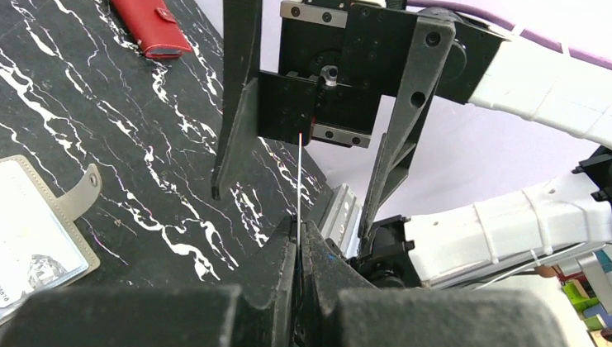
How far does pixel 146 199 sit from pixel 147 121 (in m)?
0.10

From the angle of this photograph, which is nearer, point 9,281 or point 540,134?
point 9,281

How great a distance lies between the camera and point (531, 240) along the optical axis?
1.207ft

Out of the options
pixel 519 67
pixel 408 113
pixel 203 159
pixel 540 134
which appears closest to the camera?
pixel 408 113

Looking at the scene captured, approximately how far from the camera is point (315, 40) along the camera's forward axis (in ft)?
0.77

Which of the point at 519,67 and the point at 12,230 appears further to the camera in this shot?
the point at 519,67

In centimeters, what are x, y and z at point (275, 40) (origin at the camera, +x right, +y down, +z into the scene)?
(-5.5, -23.9, 65.0)

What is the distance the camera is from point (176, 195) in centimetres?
37.6

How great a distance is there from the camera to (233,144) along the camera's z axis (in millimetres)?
208

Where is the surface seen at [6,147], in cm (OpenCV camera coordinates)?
(-22.7, -2.0, 26.6)

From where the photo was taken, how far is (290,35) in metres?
0.23

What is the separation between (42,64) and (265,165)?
29.9 centimetres

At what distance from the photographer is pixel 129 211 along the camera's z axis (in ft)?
1.05

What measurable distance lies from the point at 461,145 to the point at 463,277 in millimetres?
307

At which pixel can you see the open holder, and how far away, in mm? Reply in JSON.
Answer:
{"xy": [17, 222], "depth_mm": 235}

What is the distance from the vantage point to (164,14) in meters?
0.48

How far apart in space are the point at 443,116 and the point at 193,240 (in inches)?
18.69

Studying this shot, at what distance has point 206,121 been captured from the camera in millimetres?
481
